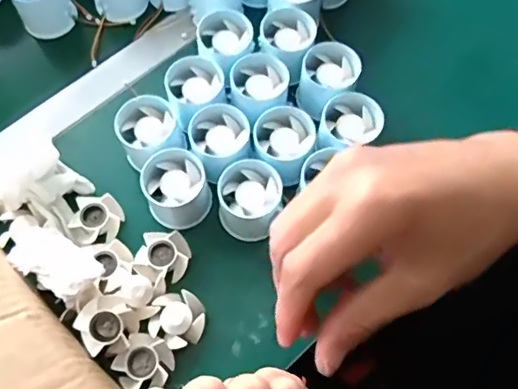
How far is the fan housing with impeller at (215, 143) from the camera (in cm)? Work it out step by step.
Edges: (215, 103), (215, 183)
Real size ≈ 7.0 cm
Apparent size = 183 − 103 = 80 px
Focal length ≈ 520 px
Depth = focal length × real size / apparent size = 520 × 7.0 / 80 = 45.5 cm
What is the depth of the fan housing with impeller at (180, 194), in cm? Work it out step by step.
Edges: (176, 147), (176, 229)
Real size ≈ 6.9 cm
Apparent size = 229 − 147 = 82 px
Depth = focal length × real size / apparent size = 520 × 6.9 / 82 = 43.8 cm
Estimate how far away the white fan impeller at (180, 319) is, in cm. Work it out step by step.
Edges: (181, 289), (181, 348)
Real size ≈ 4.7 cm
Apparent size = 348 − 289 = 59 px
Depth = focal length × real size / apparent size = 520 × 4.7 / 59 = 41.4 cm
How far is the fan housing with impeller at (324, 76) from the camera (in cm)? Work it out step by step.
Edges: (297, 105), (356, 53)
Real size ≈ 7.3 cm
Apparent size = √((356 − 297)² + (105 − 53)²) = 79 px
Depth = focal length × real size / apparent size = 520 × 7.3 / 79 = 48.1 cm
